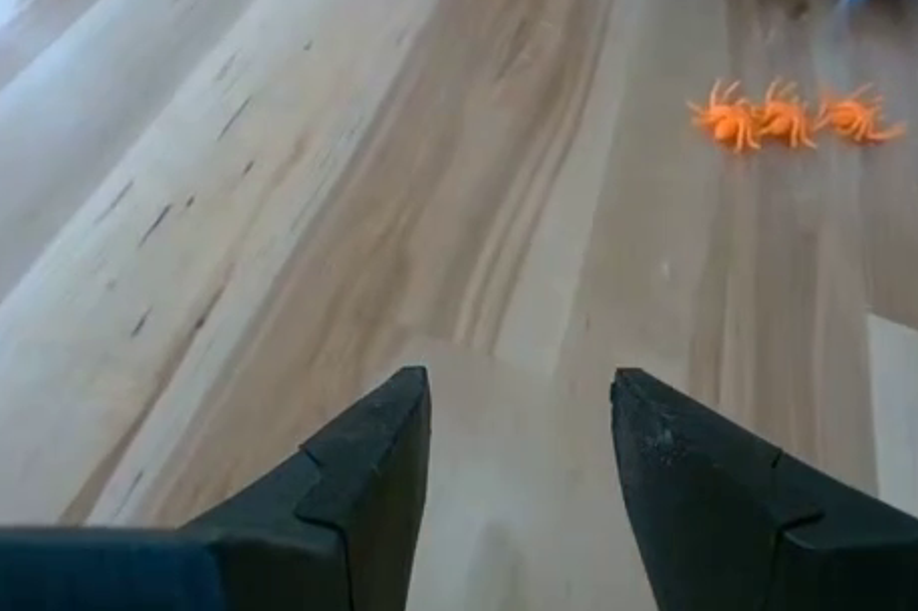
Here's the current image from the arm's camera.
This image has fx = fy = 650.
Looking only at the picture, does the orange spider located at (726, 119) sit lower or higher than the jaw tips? higher
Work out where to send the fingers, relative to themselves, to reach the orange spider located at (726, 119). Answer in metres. right 0.081 m, up 0.033 m, forward 0.141 m
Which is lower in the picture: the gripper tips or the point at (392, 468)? the point at (392, 468)
